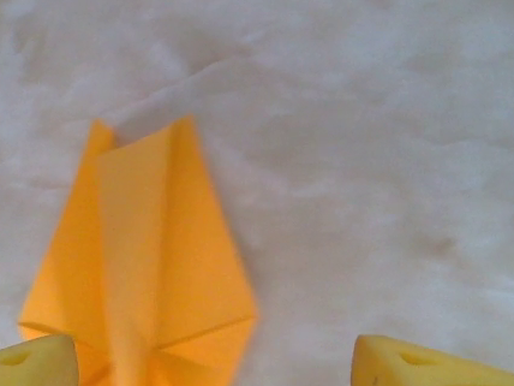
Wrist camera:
how much do we shift the wrist sideways to center the fingers on the plane near <147, 272>
1.2 inches to the left
How far in front of the end effector tip, along its axis, is the plane near <147, 272>?
4.2 inches
